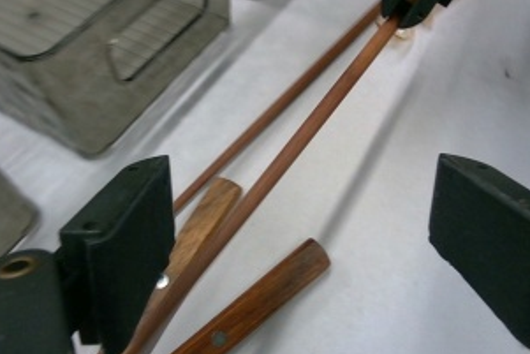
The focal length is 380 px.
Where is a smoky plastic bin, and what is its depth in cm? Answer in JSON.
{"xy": [90, 23], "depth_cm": 16.9}
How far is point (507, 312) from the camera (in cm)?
7.3
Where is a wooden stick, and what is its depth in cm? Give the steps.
Location: (301, 266)
Edges: (238, 297), (259, 323)
Size in pixels = √((259 − 238)² + (323 − 297)²) = 33 px
True size ≈ 1.4 cm
Depth = focal length × true size ÷ size in pixels = 380 × 1.4 ÷ 33 = 16.1 cm
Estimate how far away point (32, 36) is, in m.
0.270
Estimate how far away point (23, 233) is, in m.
0.188
